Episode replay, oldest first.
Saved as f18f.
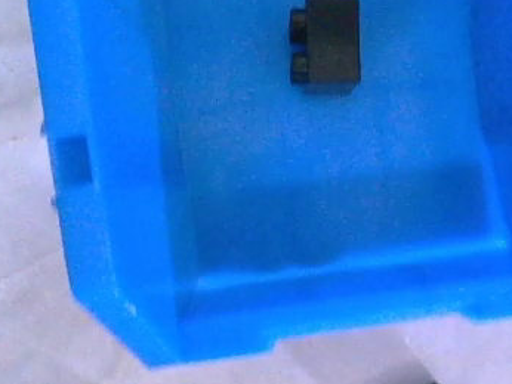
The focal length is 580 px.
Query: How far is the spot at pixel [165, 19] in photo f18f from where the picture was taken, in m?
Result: 0.243 m
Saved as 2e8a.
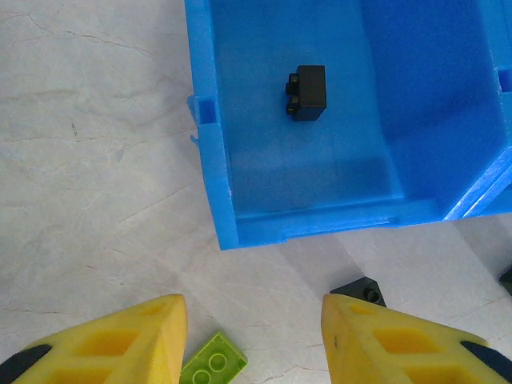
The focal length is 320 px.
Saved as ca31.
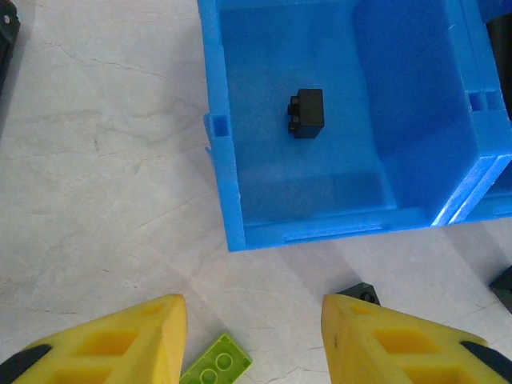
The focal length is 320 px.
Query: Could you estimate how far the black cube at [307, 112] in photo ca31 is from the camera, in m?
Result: 0.250 m
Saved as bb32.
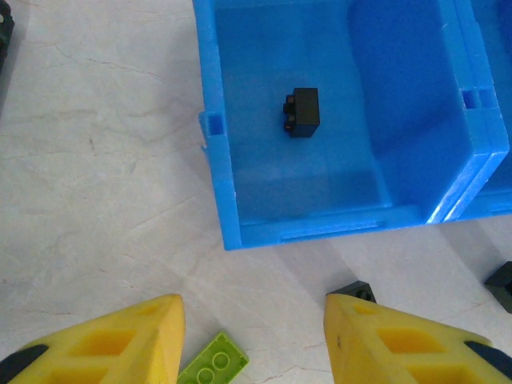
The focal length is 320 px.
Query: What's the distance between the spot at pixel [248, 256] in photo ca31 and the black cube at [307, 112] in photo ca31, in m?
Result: 0.126 m
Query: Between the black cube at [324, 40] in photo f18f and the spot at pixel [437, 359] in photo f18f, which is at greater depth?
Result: The spot at pixel [437, 359] in photo f18f
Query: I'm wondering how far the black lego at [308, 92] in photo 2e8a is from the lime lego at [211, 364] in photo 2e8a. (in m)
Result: 0.207 m
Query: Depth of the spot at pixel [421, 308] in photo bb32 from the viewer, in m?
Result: 0.264 m
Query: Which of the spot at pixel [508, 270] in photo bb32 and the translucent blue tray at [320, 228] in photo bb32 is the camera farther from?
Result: The spot at pixel [508, 270] in photo bb32
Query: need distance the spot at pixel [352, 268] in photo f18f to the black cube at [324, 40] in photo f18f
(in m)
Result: 0.092 m
